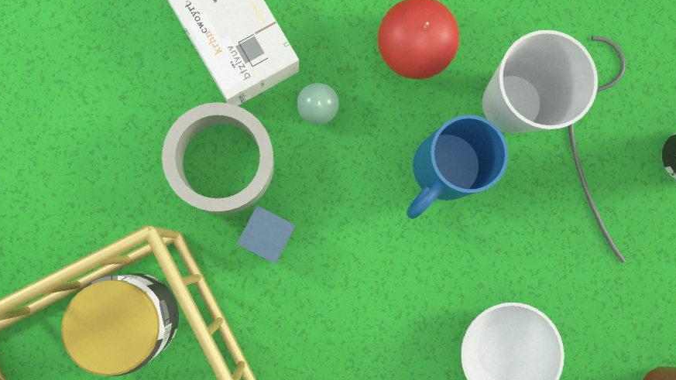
The distance between the lens and the spot at 594,334 is 71 cm.
The 3D distance between the cup at 540,83 and the mug at 458,160 comes to 11 cm.
The spot at 278,217 appears at a camera distance of 66 cm.
The cup at 540,83 appears at a camera distance of 71 cm.
The camera sees the spot at 598,82 at a depth of 73 cm.
Relative to the camera, the cube at 265,234 sits at a depth of 66 cm.
Looking through the camera, the mug at 458,160 is about 71 cm away.
